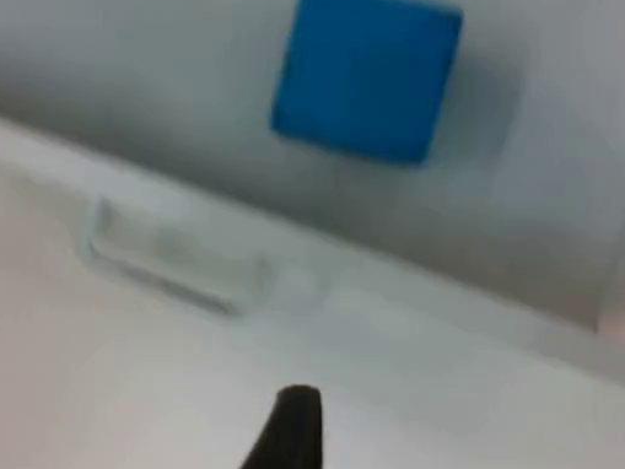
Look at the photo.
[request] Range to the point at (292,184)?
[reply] approx. 28.9 cm
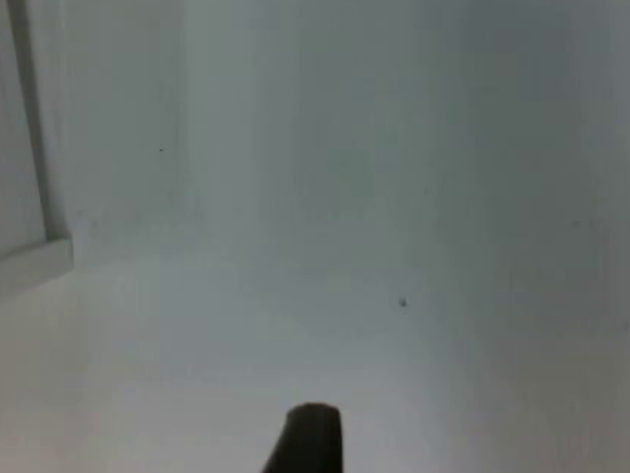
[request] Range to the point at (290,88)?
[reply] approx. 32.1 cm
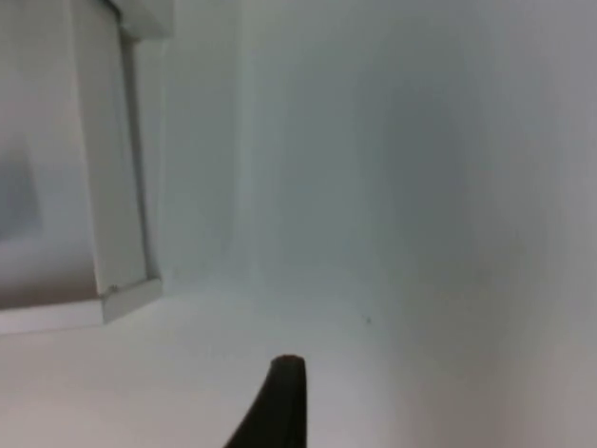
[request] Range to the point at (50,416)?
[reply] approx. 33.3 cm
